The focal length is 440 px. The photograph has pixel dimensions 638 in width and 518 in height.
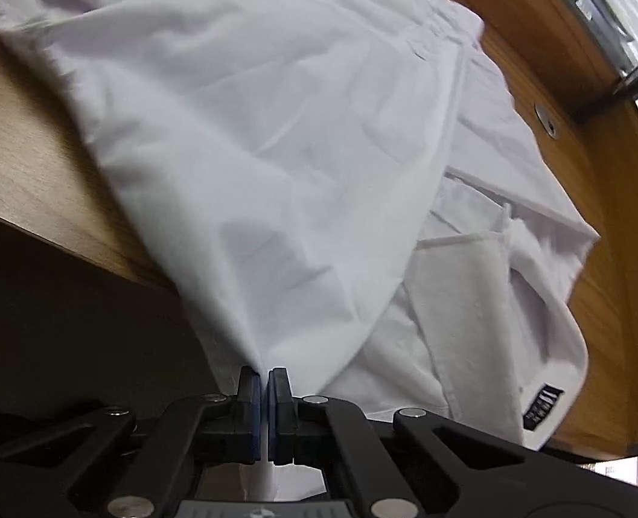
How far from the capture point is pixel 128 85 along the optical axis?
5.54 inches

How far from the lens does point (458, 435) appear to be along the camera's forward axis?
83 mm

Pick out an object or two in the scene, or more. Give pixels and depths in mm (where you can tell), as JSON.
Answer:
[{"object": "white shirt", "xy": [265, 105], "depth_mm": 177}, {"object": "dark label", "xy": [542, 405]}]

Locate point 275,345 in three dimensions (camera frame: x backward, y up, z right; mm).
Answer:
(-144, -28, -14)

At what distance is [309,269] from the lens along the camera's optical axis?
0.16 meters

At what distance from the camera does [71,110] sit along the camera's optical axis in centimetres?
12.9

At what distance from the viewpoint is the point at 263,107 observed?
176mm

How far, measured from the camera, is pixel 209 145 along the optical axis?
152mm

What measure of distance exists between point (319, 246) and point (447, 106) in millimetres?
153

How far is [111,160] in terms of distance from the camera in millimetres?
129

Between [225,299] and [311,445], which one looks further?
[225,299]

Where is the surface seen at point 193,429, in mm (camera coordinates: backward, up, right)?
(-80, -34, -24)

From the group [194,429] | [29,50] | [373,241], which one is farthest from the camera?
[373,241]

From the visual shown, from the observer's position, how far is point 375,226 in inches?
7.38

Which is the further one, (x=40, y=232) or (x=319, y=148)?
(x=319, y=148)

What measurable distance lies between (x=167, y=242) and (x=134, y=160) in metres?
0.03

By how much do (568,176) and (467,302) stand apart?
1.364ft

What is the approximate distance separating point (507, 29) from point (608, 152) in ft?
0.84
